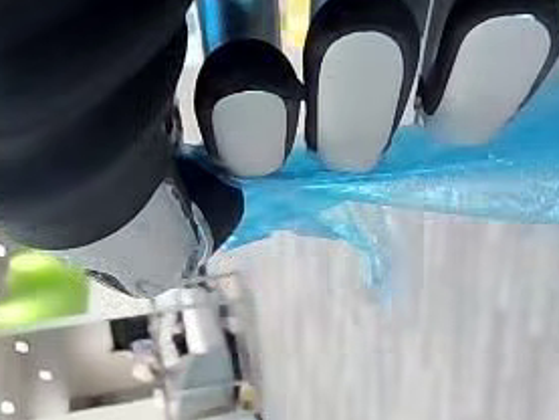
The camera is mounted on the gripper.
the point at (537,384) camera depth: 108 centimeters
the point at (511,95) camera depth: 11 centimeters
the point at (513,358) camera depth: 114 centimeters
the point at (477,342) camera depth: 124 centimeters
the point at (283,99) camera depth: 10 centimeters
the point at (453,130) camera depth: 12 centimeters
